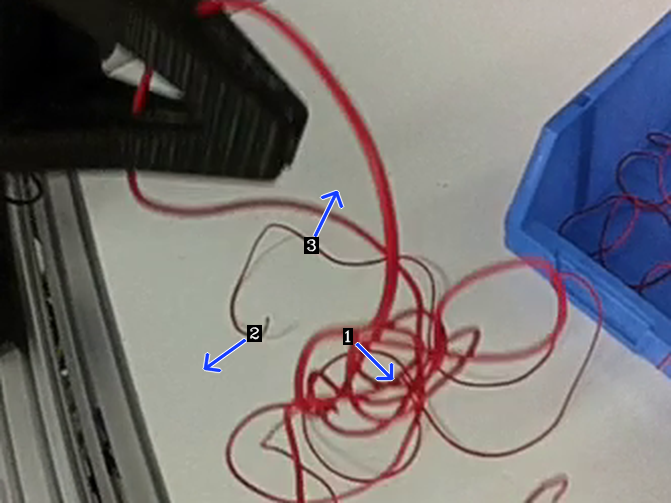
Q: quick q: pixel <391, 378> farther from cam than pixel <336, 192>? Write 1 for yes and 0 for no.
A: 0
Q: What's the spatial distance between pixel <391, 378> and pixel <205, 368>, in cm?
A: 12.7
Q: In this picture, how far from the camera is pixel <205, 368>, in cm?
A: 46.2
